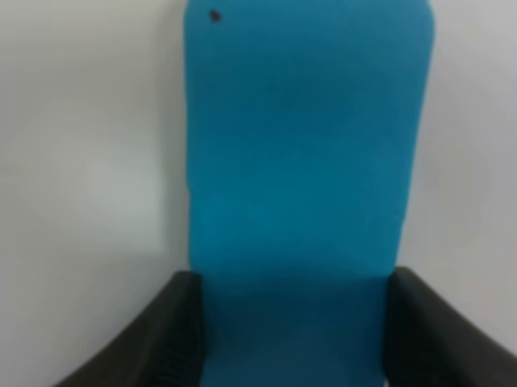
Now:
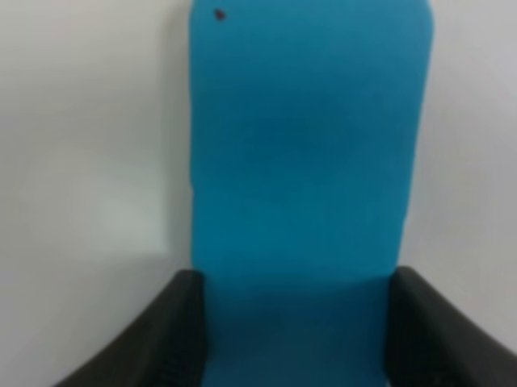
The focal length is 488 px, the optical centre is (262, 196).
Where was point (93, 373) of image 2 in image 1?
on the gripper
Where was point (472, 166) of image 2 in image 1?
[490, 129]
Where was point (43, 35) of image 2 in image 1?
out of view
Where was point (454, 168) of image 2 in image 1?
[471, 131]
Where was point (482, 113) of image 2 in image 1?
[504, 73]
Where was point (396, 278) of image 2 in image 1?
on the gripper
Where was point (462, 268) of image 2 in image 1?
[472, 236]
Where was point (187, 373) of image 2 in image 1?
on the gripper
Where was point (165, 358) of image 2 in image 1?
on the gripper
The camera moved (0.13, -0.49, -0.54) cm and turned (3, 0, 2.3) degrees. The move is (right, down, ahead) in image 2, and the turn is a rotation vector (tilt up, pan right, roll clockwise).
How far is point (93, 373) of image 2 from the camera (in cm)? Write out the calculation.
Match in image 1: it moves with the camera, so can't triangulate
Depth by eye ~ 8.0 cm
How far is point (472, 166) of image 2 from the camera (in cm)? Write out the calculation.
Match in image 1: (490, 129)
Lens distortion: small
Corrected for the turn = (490, 129) rotated by (-3, 0, -2.3) degrees = (486, 146)
Disparity in y = 146 - 166 = -20 px
Pixels from centre = 146 - 196 = -50 px
Depth = (focal length * move down - pixels from centre * move ahead) / disparity = (488 * (-0.49) - (-50) * (-0.54)) / (-20) = (-239.12 - 27) / (-20) = -266.12 / (-20) = 13.3 cm
